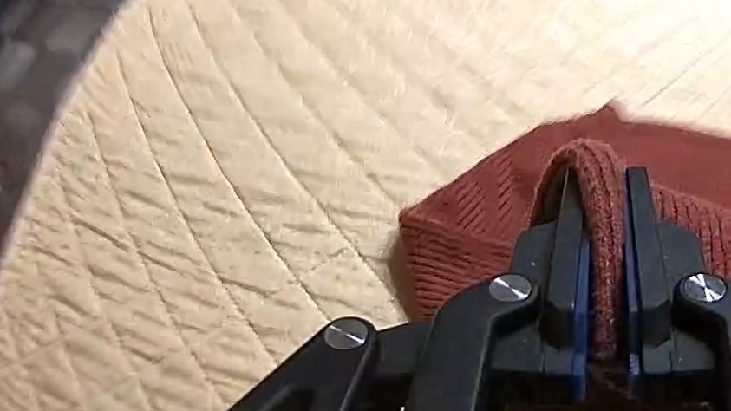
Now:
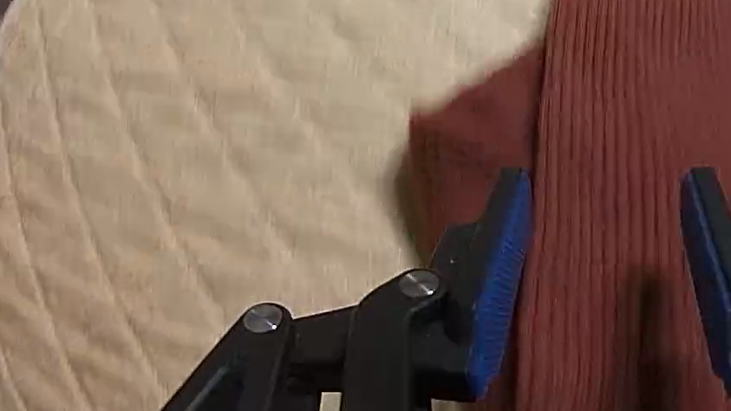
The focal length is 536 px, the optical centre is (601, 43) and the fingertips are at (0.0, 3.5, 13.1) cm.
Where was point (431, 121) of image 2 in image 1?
[414, 214]
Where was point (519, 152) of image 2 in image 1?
[480, 240]
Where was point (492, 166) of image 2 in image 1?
[459, 249]
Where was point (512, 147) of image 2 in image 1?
[474, 237]
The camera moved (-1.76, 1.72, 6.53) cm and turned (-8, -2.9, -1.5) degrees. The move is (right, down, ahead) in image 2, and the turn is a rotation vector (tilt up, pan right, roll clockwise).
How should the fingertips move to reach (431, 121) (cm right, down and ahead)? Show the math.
In image 1: (414, 214)
Lens distortion: too large to triangulate
Estimated depth ≈ 15.2 cm
Right of the camera ≈ -5.0 cm
Down from the camera ≈ 2.3 cm
Offset = (right, down, depth) - fingertips = (-5.0, 2.3, 15.2) - (0.0, 3.5, 13.1) = (-5.0, -1.2, 2.1) cm
Would the fingertips close on that exact spot? no
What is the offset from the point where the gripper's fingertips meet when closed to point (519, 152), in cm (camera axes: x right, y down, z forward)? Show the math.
In image 1: (480, 240)
Lens distortion: too large to triangulate
Estimated depth ≈ 15.5 cm
Right of the camera = (x - centre x) × depth / focal length = (519 - 601) × 15.5 / 536 = -2.4 cm
Down from the camera = (y - centre y) × depth / focal length = (152 - 43) × 15.5 / 536 = 3.2 cm
Offset = (right, down, depth) - fingertips = (-2.4, 3.2, 15.5) - (0.0, 3.5, 13.1) = (-2.4, -0.3, 2.4) cm
Would the fingertips close on that exact spot? no
